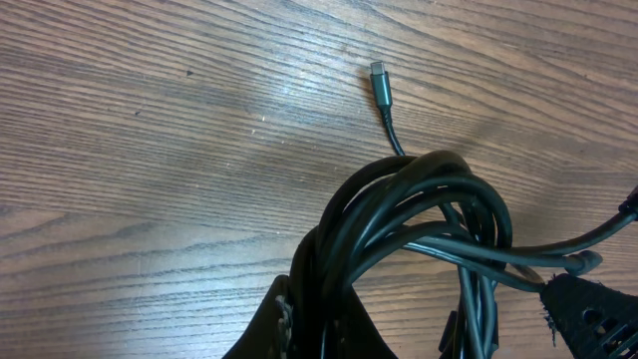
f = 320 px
Seen from the camera, the point at 578,187 lies at a depth of twenty-eight centimetres.
From where the picture was taken, the point at 580,62 is about twenty-five centimetres away.
The depth at the point at 325,82 is twenty-one centimetres.
Between the point at 578,187 and the point at 152,81, the distance is thirty-four centimetres.
For the point at 152,81 versus the point at 392,123, the deeper object is the point at 392,123.
The estimated depth of the point at 287,18 from the camera is twenty centimetres.
The point at 162,38 has a depth from the camera of nineteen centimetres.
